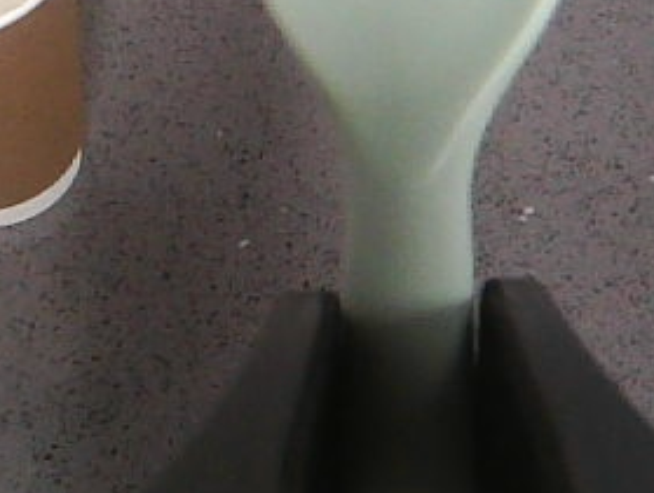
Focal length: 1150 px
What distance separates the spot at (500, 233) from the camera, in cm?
44.2 centimeters from the camera.
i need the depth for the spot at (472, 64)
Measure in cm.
Its depth is about 11.9 centimeters.
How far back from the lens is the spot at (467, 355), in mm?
Roughly 116 millimeters from the viewpoint.
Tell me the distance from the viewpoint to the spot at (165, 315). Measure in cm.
Looks like 42.1 centimeters.
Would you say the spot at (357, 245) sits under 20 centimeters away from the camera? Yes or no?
Yes.
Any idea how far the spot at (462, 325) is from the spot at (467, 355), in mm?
Straight line: 3 millimeters.
